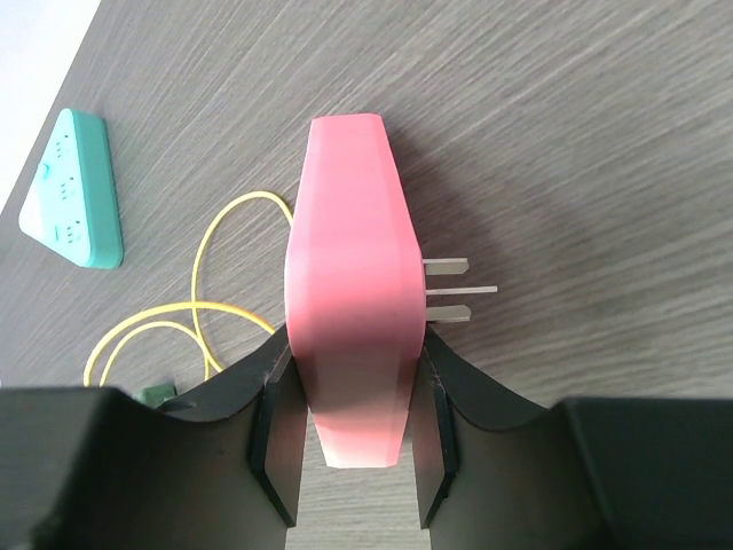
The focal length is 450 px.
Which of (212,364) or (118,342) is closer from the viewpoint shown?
(212,364)

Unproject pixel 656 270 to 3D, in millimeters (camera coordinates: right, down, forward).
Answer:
(92, -1, 142)

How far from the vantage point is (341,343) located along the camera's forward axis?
10.1 cm

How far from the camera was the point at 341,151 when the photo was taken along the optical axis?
5.75 inches

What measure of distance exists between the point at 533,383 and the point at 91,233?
37.6cm

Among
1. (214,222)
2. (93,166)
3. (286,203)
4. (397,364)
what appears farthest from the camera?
(93,166)

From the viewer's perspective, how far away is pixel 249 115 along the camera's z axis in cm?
27.8

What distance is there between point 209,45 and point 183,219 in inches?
4.82

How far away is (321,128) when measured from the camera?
0.166 m

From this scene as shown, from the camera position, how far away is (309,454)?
0.826 ft

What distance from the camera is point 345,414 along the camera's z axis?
12.8cm

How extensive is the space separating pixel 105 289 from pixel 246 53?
283 mm

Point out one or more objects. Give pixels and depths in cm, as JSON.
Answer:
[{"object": "worktop", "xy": [596, 138], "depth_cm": 15.3}, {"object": "pink socket", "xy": [347, 311], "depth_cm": 9.8}]

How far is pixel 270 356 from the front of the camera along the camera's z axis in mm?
104

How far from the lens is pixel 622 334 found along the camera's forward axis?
14.9cm

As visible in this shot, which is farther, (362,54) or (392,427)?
(362,54)

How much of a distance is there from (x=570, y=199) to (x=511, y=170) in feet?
0.084

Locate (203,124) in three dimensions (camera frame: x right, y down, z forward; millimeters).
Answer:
(-115, -105, 311)
